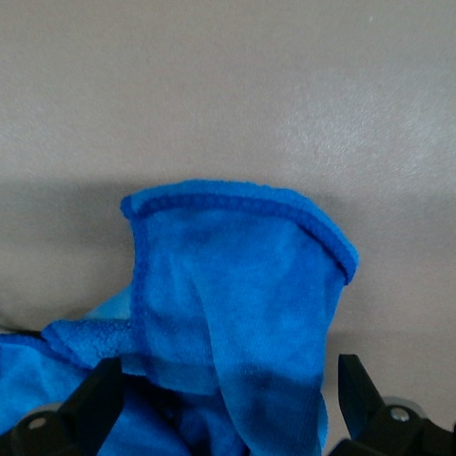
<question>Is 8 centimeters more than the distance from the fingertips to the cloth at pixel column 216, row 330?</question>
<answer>yes</answer>
